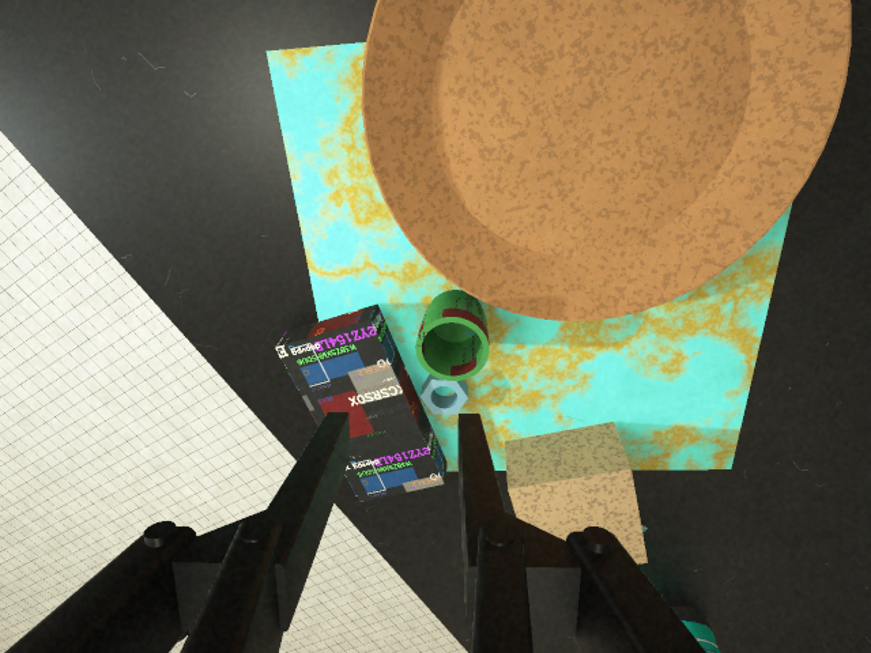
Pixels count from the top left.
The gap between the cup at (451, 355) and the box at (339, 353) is 28 mm.
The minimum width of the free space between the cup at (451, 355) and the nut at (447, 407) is 23 mm.
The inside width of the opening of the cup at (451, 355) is 40 mm.
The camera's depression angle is 63°.
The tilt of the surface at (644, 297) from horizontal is 32°.
